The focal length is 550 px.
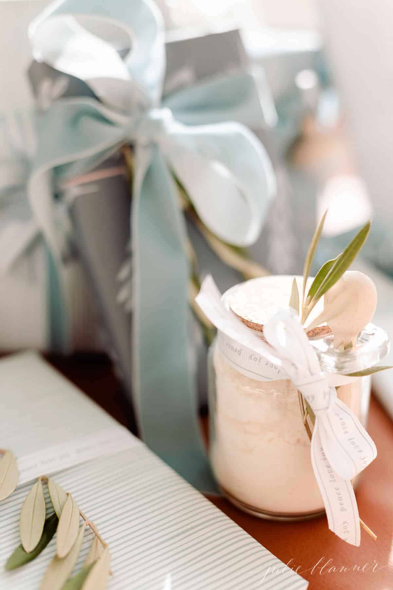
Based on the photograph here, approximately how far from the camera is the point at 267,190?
18.2 inches

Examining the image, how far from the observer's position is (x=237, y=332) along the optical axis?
0.30 m

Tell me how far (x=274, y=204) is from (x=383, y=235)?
0.14 metres

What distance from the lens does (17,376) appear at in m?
0.46

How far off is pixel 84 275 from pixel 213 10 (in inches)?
16.2

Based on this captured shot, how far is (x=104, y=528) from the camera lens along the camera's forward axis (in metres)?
0.31

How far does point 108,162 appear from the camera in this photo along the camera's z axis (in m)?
0.48

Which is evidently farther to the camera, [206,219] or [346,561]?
[206,219]

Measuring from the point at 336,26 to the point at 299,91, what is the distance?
0.28ft

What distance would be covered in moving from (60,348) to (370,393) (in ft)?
1.03

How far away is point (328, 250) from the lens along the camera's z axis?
0.64 meters

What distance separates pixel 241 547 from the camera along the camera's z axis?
12.0 inches

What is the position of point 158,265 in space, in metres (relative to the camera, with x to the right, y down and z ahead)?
(-0.03, -0.02, 0.46)

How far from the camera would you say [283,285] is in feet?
1.20

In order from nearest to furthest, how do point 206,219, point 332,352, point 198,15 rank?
point 332,352 < point 206,219 < point 198,15

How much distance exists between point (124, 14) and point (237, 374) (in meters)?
0.30

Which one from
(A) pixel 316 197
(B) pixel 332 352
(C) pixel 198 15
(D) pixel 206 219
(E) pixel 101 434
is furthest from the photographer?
(A) pixel 316 197

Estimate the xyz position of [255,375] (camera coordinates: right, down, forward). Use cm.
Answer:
(3, 5, 31)

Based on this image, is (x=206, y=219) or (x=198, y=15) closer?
(x=206, y=219)

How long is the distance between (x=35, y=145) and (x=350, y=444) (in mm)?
382

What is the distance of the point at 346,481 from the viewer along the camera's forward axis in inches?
12.0

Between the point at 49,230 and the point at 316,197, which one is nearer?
the point at 49,230

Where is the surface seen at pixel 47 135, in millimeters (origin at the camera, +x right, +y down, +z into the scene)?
(-123, -131, 448)
